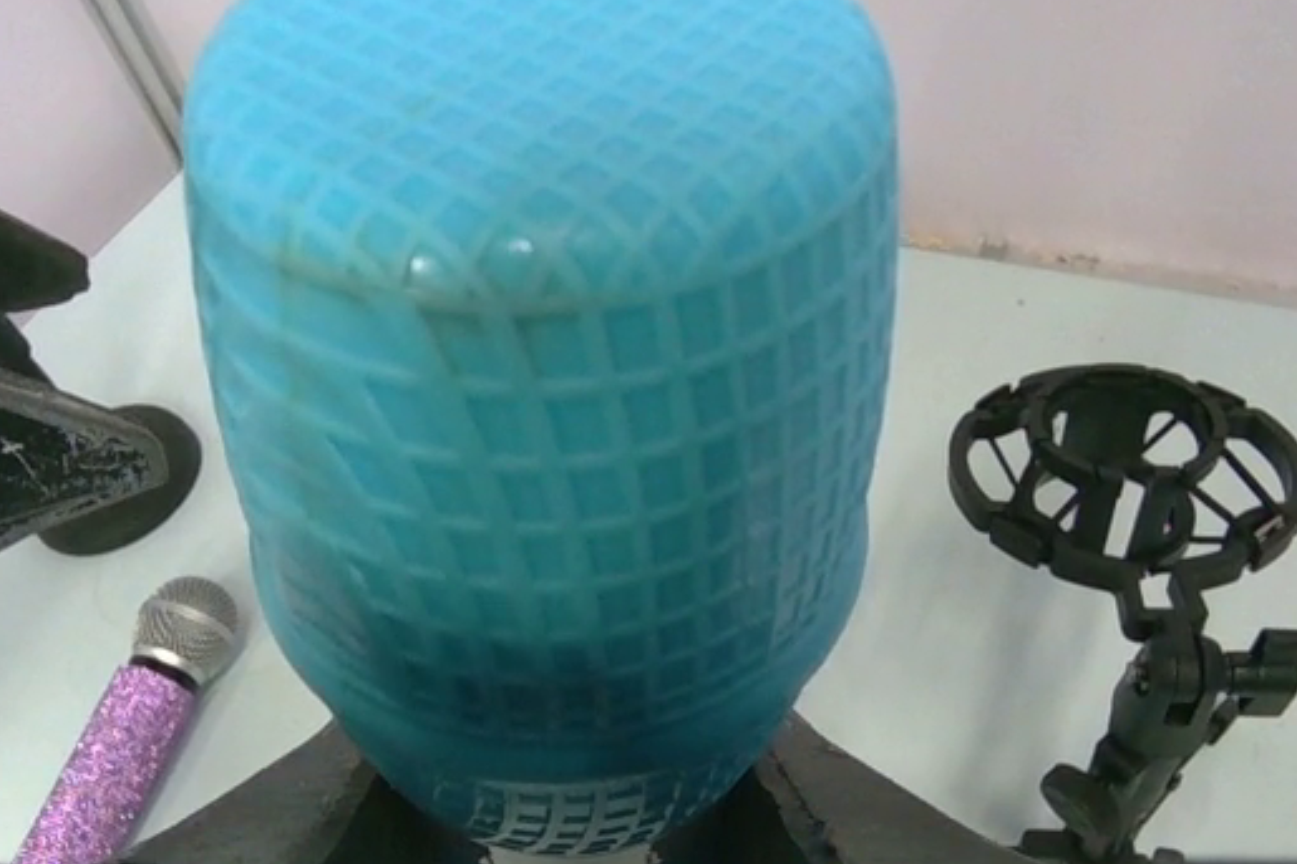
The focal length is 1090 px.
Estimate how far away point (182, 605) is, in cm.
53.8
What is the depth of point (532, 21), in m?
0.062
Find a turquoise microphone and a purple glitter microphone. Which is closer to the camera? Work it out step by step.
Turquoise microphone: at (540, 139), depth: about 5.7 cm
Purple glitter microphone: at (124, 751), depth: about 50.5 cm
Comparison: 5.7 < 50.5
Closer to the camera: turquoise microphone
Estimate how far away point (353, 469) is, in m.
0.063
